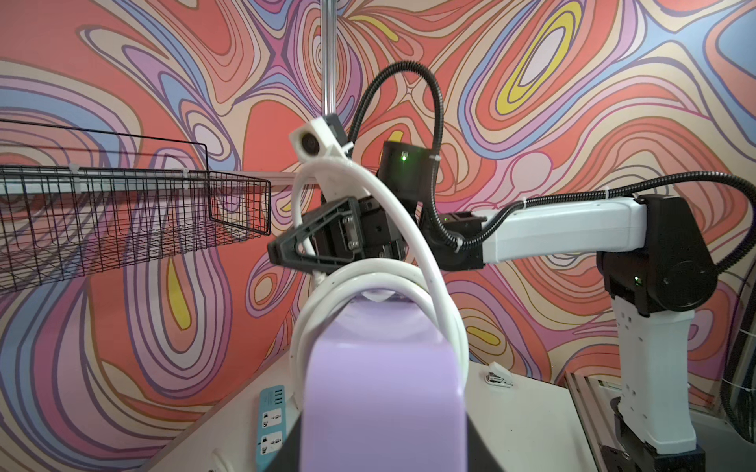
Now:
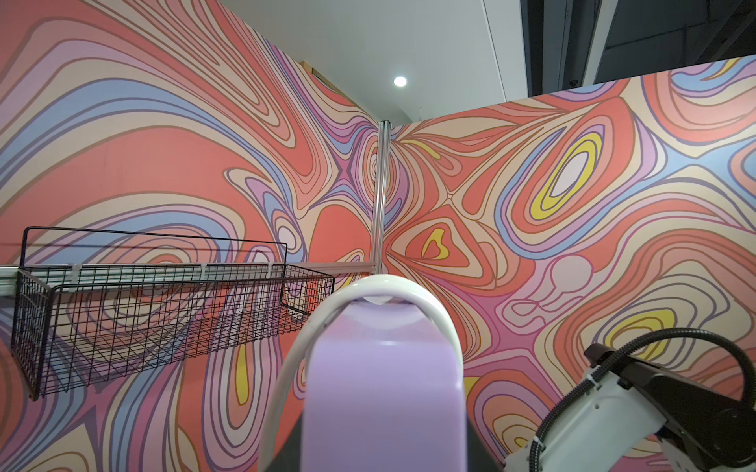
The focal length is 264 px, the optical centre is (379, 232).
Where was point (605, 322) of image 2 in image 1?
hidden
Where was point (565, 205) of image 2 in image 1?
[533, 96]
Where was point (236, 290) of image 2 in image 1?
[146, 204]
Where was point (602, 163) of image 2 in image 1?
[578, 41]
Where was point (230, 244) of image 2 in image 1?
[121, 144]
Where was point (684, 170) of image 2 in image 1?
[661, 48]
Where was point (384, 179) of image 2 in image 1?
[332, 71]
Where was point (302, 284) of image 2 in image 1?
[241, 196]
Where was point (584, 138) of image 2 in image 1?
[562, 9]
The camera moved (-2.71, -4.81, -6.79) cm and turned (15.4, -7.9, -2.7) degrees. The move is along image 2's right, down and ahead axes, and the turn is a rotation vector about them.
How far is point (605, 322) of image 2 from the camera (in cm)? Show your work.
Same point in image 1: hidden, so can't triangulate
Depth ≈ 62.8 cm
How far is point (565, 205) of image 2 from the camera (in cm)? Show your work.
Same point in image 1: (533, 96)
Lens distortion: small, but non-square pixels can throw off triangulation
Depth ≈ 69.0 cm
